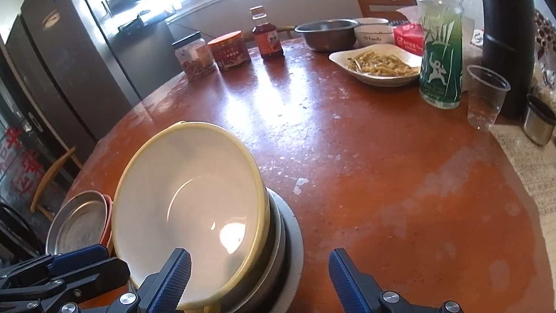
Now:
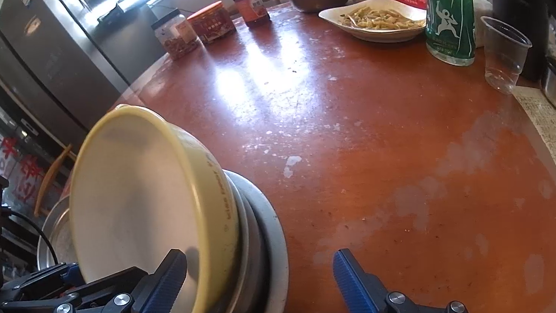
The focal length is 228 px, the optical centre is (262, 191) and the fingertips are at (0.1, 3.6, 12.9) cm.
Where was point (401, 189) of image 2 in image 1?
[386, 206]
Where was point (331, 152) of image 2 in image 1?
[333, 176]
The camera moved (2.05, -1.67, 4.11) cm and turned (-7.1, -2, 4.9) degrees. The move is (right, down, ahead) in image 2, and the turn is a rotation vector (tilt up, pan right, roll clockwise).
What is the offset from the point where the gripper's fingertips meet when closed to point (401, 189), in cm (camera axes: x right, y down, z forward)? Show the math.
In image 1: (386, 206)
Lens distortion: large, but it mostly cancels out here
Corrected for the turn = (386, 206) rotated by (7.1, 2, -4.9) degrees = (396, 167)
Parallax in y = 167 − 189 = -22 px
Pixels from centre = 167 − 191 = -24 px
Depth = (focal length × move down − pixels from centre × move ahead) ÷ parallax = (228 × (-1.67) − (-24) × 4.11) ÷ (-22) = (-380.76 − (-98.64)) ÷ (-22) = -282.12 ÷ (-22) = 12.8 cm
Right of the camera ≈ 9.1 cm
Down from the camera ≈ -0.1 cm
Offset = (right, down, depth) − fingertips = (9.1, -0.1, 12.8) − (0.1, 3.6, 12.9) = (9.0, -3.7, -0.1) cm
Between the fingers? no
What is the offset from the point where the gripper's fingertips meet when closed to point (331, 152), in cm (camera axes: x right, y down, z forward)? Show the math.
In image 1: (333, 176)
Lens distortion: too large to triangulate
Estimated depth ≈ 17.4 cm
Right of the camera ≈ 5.5 cm
Down from the camera ≈ -3.1 cm
Offset = (right, down, depth) − fingertips = (5.5, -3.1, 17.4) − (0.1, 3.6, 12.9) = (5.4, -6.7, 4.5) cm
Between the fingers? no
